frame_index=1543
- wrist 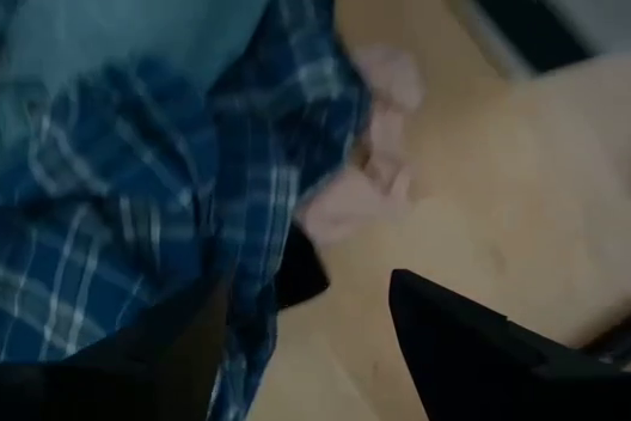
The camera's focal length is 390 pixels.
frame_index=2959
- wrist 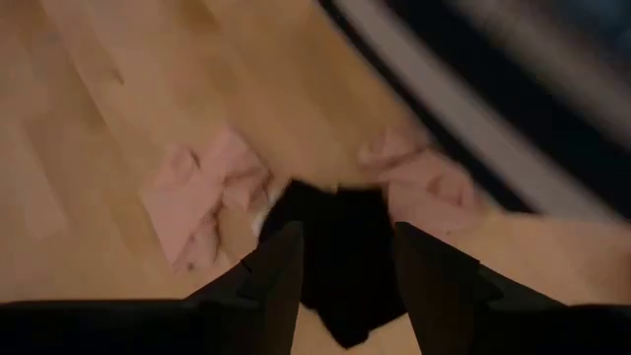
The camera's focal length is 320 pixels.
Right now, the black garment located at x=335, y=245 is 0.238 meters from the gripper tips.
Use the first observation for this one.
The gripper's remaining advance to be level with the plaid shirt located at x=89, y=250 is 0.084 meters.
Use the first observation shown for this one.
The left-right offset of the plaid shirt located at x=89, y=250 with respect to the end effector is 0.104 meters left.
